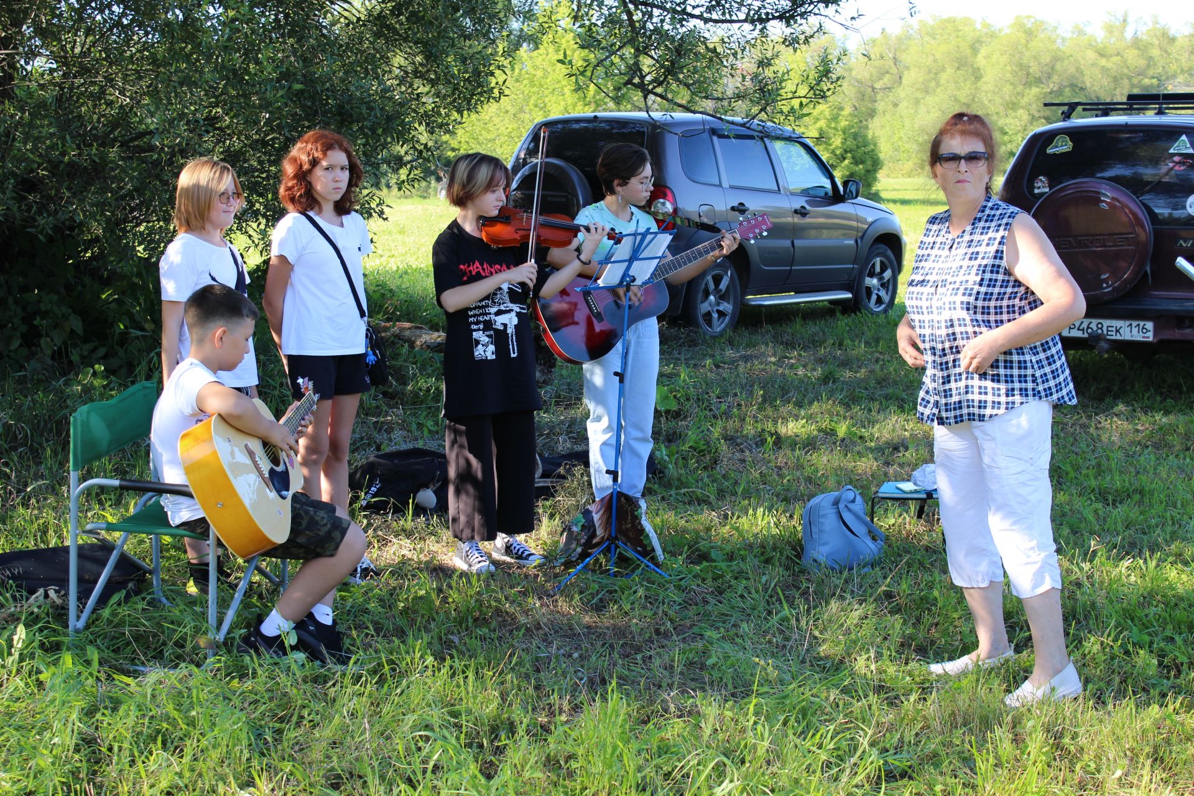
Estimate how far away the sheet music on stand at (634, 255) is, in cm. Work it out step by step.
Opposite edges: (599, 284), (671, 235)
Actual size ≈ 38.2 cm
Size in the image = √((671 − 599)² + (284 − 235)²) = 87 px
Focal length ≈ 1010 px
Depth = focal length × actual size / size in the image = 1010 × 38.2 / 87 = 443.5 cm
